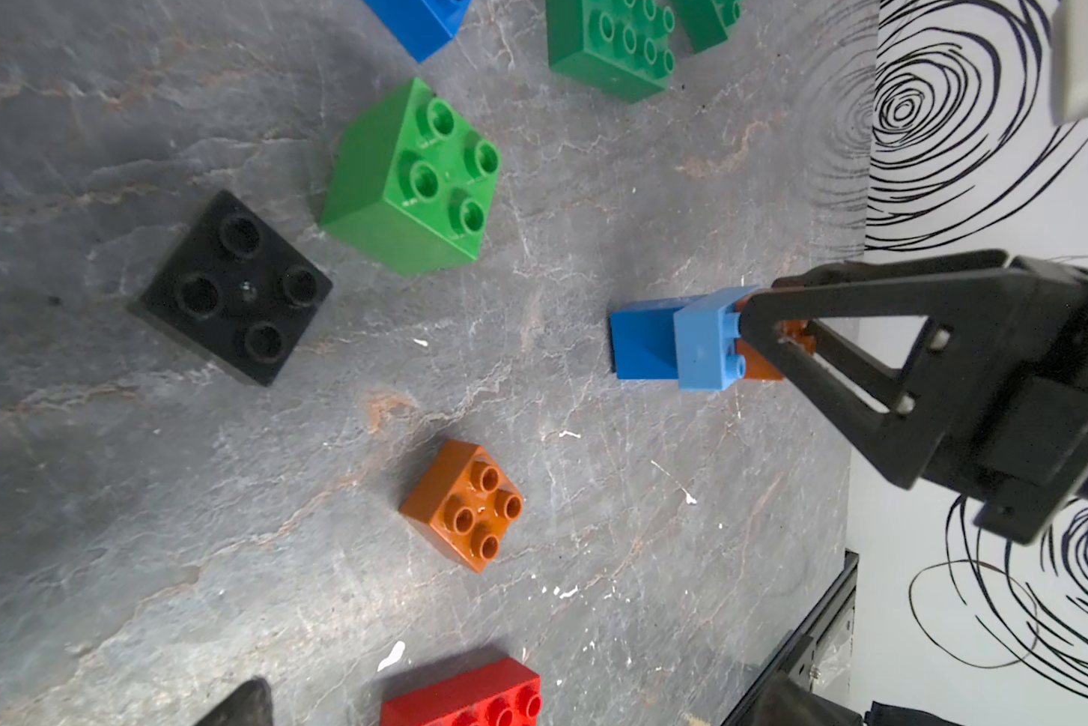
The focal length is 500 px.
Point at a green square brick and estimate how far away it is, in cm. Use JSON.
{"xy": [414, 177], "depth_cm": 12.3}
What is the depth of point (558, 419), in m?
0.232
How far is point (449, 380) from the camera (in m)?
0.188
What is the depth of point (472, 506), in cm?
17.4
